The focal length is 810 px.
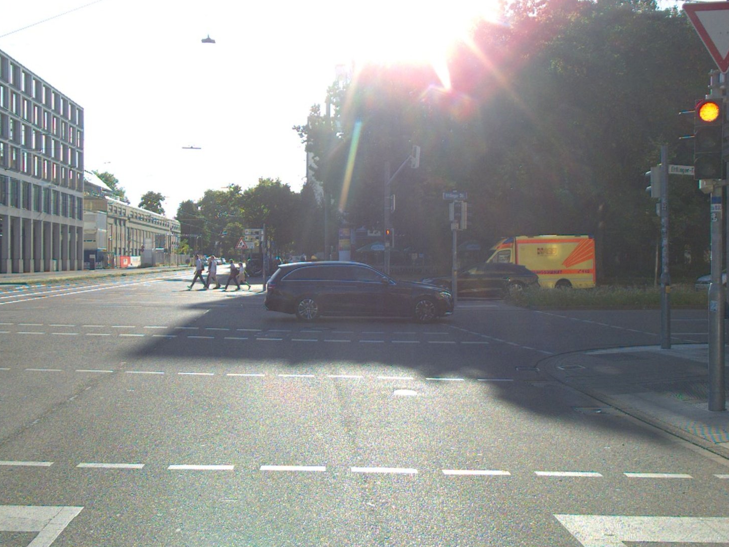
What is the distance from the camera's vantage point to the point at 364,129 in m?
47.6

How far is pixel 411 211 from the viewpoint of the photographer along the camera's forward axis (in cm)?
4500

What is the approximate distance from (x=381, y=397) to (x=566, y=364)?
433 cm

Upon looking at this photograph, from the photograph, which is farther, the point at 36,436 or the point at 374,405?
the point at 374,405

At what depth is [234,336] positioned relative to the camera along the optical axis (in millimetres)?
16611

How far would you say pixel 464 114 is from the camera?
43.6 metres

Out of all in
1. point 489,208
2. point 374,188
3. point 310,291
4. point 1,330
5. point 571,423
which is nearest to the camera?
point 571,423

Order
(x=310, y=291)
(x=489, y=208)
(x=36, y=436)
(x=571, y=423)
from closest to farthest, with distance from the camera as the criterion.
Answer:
1. (x=36, y=436)
2. (x=571, y=423)
3. (x=310, y=291)
4. (x=489, y=208)

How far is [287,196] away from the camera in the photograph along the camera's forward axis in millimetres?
76807

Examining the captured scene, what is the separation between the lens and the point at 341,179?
48597mm

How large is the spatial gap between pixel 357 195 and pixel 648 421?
42.7 meters

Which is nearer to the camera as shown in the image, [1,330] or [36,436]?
[36,436]

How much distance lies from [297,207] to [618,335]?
199 feet

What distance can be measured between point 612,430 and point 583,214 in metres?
46.0

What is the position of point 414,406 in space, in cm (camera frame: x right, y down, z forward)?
(56, 143, 923)

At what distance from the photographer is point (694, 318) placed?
21.6m

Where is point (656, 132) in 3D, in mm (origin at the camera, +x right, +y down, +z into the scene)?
(15408, -7102, 43660)

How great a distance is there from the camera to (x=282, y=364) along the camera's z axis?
1237cm

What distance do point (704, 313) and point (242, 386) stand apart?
16946 mm

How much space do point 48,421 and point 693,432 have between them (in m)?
6.18

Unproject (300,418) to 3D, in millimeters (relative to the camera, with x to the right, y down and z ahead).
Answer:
(-650, 1398, 8250)

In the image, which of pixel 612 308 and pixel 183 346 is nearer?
pixel 183 346

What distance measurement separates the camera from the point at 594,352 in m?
14.5
